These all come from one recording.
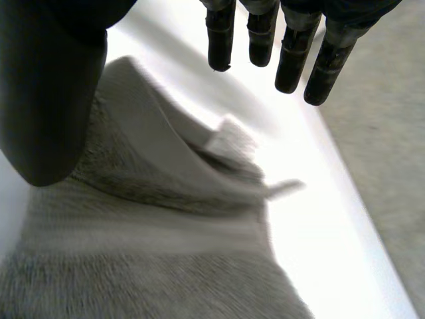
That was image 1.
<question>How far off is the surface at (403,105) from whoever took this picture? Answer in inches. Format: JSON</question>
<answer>{"value_in": 24.3}</answer>
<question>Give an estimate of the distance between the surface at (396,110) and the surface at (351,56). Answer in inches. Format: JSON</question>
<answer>{"value_in": 8.3}</answer>
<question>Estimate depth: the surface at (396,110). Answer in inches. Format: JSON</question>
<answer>{"value_in": 24.7}</answer>
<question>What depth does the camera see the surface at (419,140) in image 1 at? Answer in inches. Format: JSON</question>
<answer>{"value_in": 22.9}</answer>
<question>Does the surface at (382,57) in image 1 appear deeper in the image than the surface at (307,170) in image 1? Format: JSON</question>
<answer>{"value": true}</answer>
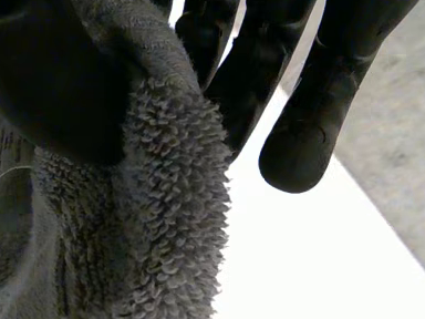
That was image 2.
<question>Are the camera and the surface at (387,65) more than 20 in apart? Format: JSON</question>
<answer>{"value": true}</answer>
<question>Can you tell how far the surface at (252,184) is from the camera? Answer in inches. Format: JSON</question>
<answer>{"value_in": 22.1}</answer>
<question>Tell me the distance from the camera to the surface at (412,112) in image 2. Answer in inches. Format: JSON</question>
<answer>{"value_in": 25.9}</answer>
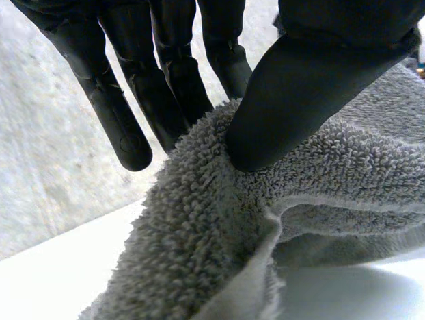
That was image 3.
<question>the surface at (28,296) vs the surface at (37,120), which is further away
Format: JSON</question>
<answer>{"value": "surface at (37,120)"}</answer>
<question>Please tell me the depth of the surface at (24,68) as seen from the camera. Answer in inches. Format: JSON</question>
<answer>{"value_in": 23.7}</answer>
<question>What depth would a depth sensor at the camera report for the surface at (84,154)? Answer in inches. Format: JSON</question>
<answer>{"value_in": 27.2}</answer>
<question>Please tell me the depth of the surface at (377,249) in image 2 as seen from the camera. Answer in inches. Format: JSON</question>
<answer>{"value_in": 25.2}</answer>
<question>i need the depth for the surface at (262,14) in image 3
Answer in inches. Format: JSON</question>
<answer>{"value_in": 40.7}</answer>
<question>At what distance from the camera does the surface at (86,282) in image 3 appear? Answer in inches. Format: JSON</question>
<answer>{"value_in": 17.0}</answer>
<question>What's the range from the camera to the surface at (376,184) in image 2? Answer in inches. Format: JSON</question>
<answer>{"value_in": 27.7}</answer>
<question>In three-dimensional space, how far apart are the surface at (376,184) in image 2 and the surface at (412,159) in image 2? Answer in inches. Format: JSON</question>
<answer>{"value_in": 2.5}</answer>
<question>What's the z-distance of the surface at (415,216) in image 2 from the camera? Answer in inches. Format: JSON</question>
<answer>{"value_in": 26.6}</answer>
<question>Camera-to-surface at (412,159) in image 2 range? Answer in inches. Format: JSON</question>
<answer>{"value_in": 26.3}</answer>
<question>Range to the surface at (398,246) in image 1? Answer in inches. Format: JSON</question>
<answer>{"value_in": 22.4}</answer>
